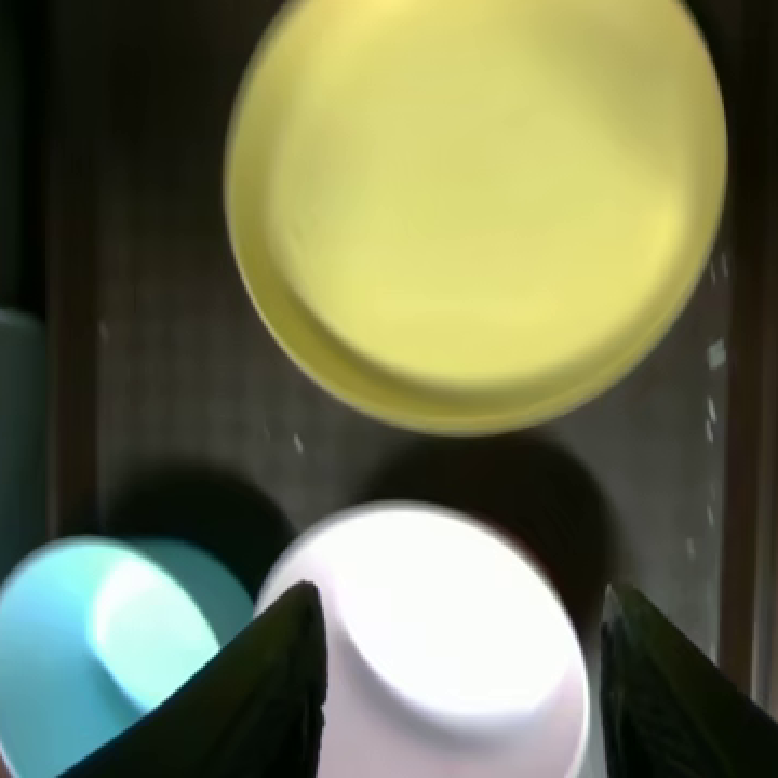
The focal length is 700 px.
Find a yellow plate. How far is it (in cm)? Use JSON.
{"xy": [476, 152], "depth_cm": 26.7}
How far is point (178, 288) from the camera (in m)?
0.306
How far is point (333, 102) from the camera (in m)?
0.282
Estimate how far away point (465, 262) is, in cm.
26.9
